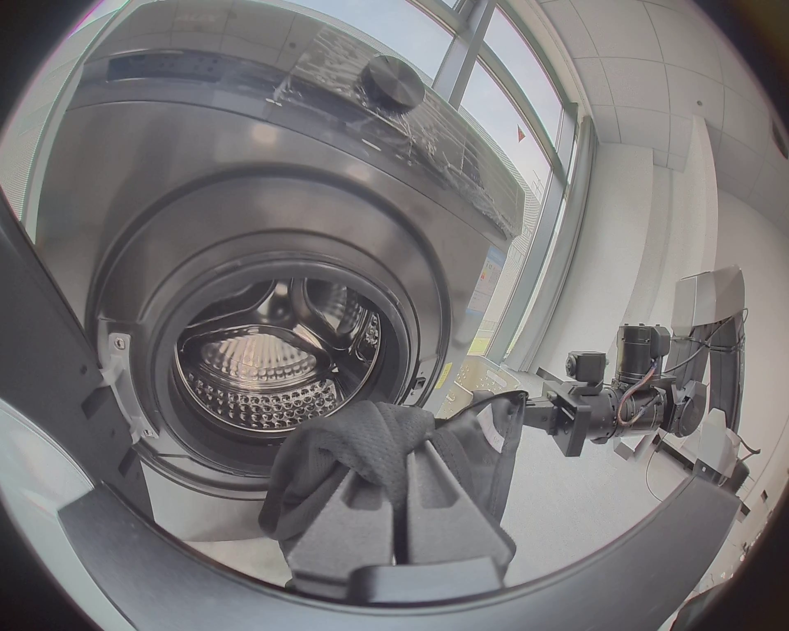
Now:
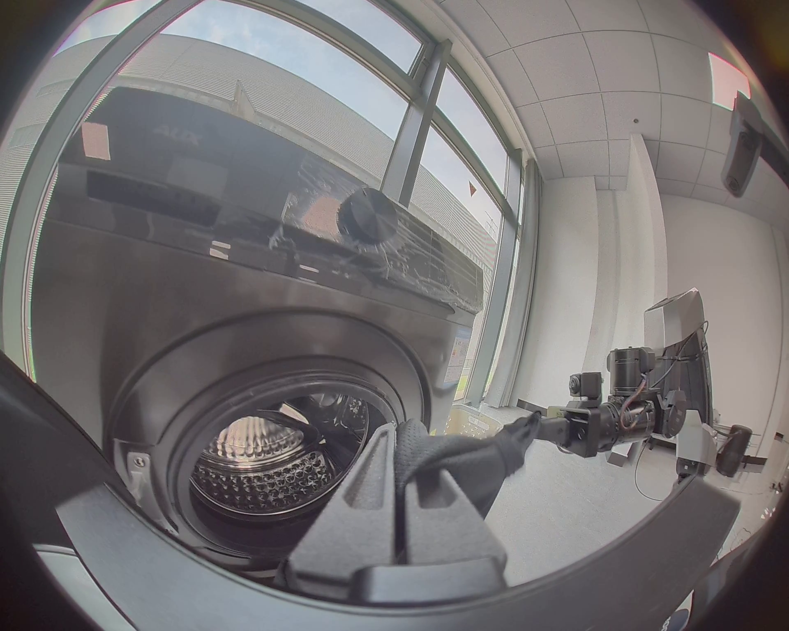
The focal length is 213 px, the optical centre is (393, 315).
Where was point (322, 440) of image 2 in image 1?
[334, 368]
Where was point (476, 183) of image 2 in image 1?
[525, 129]
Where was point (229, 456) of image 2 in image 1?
[233, 374]
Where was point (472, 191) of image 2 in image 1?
[520, 137]
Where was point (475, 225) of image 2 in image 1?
[520, 174]
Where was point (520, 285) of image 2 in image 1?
[560, 247]
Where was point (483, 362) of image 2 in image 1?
[509, 321]
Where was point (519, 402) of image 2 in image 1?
[539, 370]
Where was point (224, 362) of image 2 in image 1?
[211, 223]
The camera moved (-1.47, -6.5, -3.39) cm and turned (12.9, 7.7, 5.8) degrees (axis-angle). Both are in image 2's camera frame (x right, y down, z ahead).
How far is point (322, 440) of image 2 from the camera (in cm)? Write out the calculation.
Match in image 1: (334, 368)
Lens distortion: too large to triangulate
Depth by eye ≈ 54.8 cm
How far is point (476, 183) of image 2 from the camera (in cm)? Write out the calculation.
Match in image 1: (525, 129)
Lens distortion: too large to triangulate
Depth by eye ≈ 149.5 cm
